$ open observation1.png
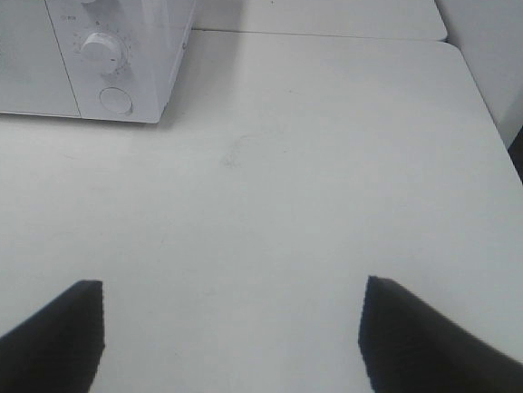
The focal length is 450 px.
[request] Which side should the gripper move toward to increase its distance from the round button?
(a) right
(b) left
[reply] (a)
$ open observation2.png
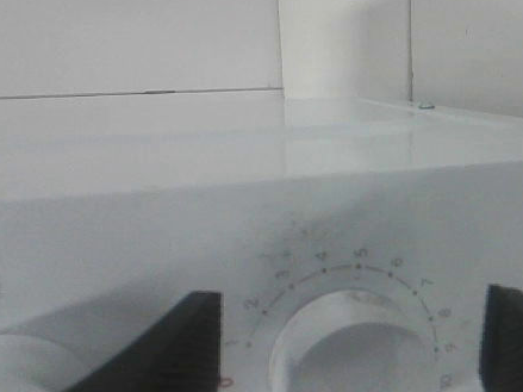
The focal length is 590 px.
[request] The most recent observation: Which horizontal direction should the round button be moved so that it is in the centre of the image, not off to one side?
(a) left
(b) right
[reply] (a)
